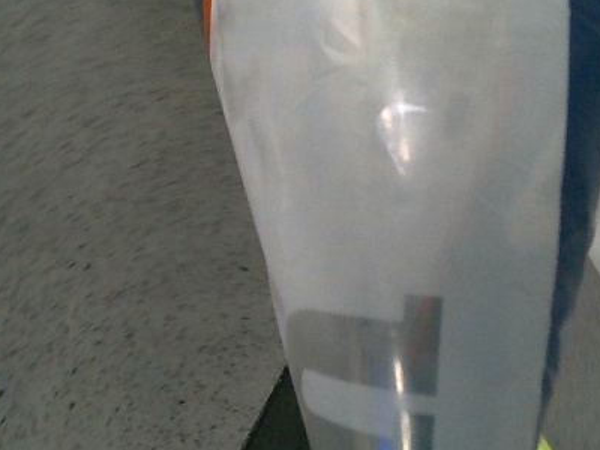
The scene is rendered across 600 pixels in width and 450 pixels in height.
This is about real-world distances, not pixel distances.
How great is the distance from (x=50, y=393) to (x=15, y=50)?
0.462ft

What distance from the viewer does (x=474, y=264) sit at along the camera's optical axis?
7.2 cm

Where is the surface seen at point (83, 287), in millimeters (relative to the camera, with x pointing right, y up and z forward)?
(-88, -25, 243)

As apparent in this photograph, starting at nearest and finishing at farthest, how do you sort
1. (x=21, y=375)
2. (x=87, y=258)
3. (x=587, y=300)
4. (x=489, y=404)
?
(x=489, y=404)
(x=21, y=375)
(x=87, y=258)
(x=587, y=300)

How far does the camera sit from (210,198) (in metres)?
0.280

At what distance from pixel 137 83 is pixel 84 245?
0.259 ft

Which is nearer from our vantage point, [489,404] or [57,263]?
[489,404]

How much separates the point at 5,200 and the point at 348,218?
19.7cm

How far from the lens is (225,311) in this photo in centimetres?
27.4

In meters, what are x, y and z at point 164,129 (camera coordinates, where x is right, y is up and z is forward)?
(-0.063, 0.044, 0.274)

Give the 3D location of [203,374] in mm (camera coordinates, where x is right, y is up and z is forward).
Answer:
(-42, -65, 263)

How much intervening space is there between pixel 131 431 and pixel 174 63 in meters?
0.165

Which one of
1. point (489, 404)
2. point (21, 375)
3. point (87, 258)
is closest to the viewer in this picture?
point (489, 404)

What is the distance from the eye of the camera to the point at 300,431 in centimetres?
7.1

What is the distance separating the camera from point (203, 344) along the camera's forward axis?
10.46 inches

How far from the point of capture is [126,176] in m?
0.261

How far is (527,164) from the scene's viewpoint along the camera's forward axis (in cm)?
8.8

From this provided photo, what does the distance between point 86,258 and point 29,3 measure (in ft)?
0.372

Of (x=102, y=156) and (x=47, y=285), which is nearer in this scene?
(x=47, y=285)

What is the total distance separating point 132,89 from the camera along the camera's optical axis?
0.269 meters

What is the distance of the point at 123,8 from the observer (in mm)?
274

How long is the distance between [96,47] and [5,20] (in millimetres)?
38

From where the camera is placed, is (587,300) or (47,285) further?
(587,300)
